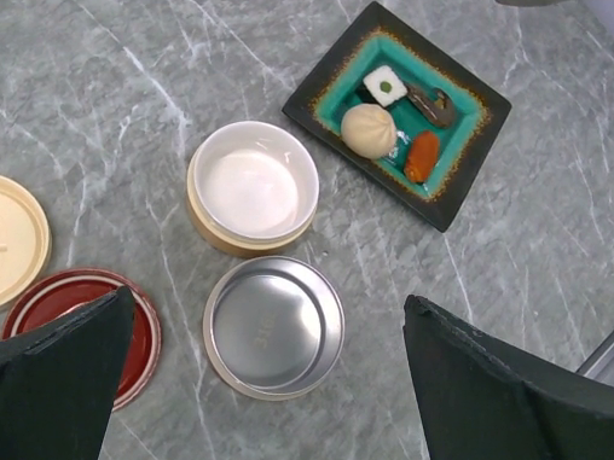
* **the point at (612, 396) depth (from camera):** 0.074 meters
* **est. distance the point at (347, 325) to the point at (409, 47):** 0.332 meters
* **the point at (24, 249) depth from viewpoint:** 0.371 meters
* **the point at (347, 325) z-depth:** 0.445 meters
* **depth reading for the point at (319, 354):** 0.394 meters
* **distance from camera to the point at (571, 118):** 0.634 meters
